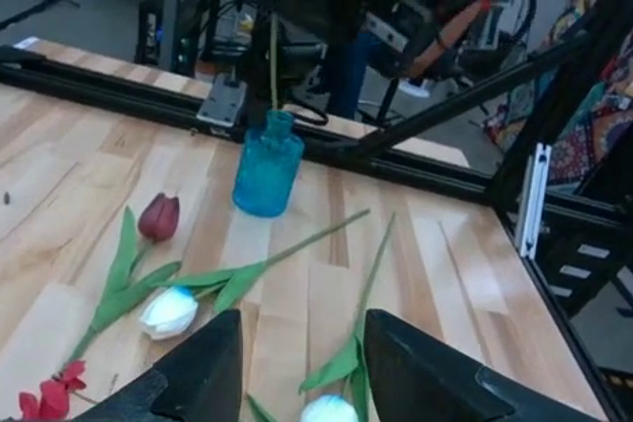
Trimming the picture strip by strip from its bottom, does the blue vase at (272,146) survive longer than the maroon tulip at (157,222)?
Yes.

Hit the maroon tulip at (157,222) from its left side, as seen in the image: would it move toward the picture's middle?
Yes.

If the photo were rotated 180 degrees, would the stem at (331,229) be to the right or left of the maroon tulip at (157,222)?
Left.

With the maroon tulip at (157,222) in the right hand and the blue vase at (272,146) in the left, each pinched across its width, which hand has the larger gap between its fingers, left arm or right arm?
Left arm.

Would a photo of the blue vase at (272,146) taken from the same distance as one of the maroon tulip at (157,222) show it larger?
Yes.

